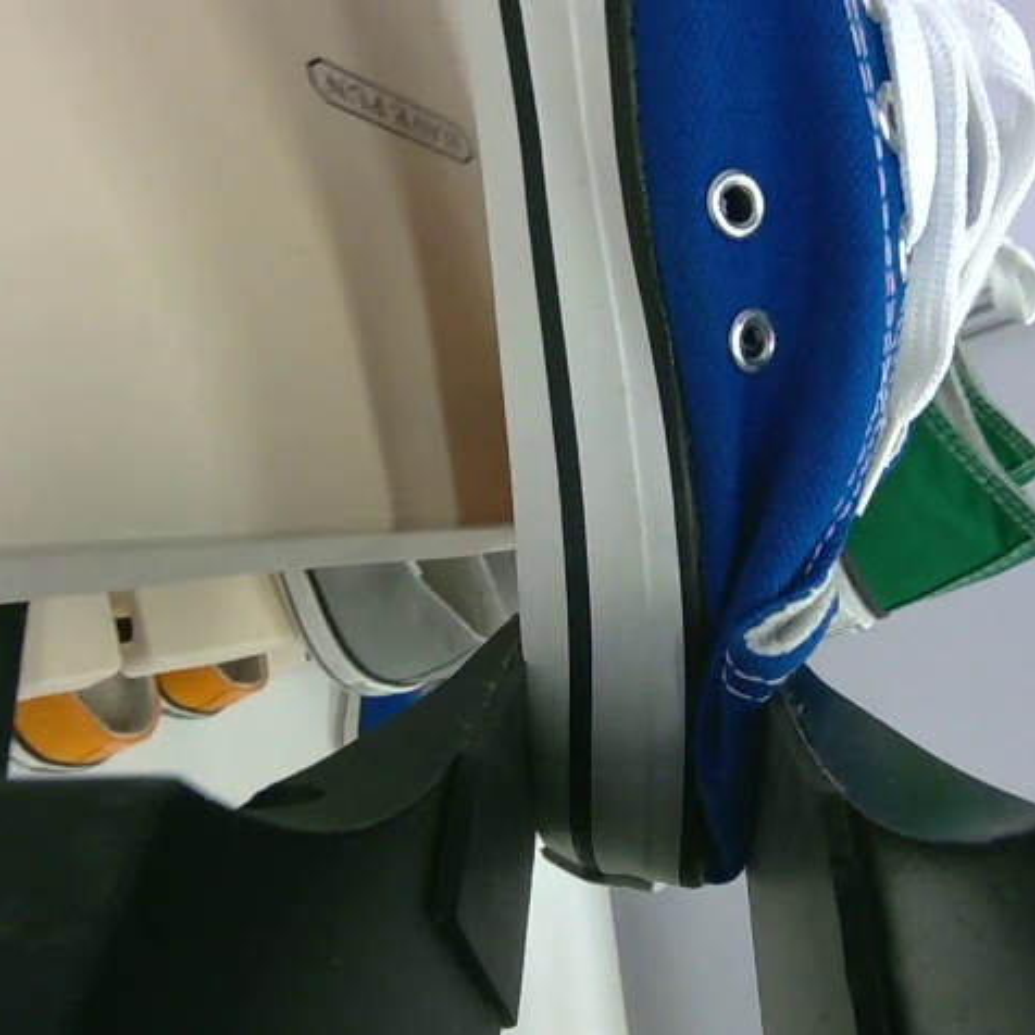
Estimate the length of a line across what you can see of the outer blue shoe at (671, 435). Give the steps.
Actual size: about 4.8 cm
Endpoints: (512, 450), (878, 417)
Size in pixels = sqrt((878 - 512)^2 + (450 - 417)^2) = 367 px
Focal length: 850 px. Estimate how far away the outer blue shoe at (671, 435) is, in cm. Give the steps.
Distance from the camera = focal length * actual size / size in pixels = 850 * 4.8 / 367 = 11.1 cm
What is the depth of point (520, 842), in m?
0.110
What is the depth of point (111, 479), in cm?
10.1
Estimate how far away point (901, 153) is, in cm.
10.0
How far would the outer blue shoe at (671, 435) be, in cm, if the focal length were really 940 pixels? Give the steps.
Distance from the camera = focal length * actual size / size in pixels = 940 * 4.8 / 367 = 12.3 cm
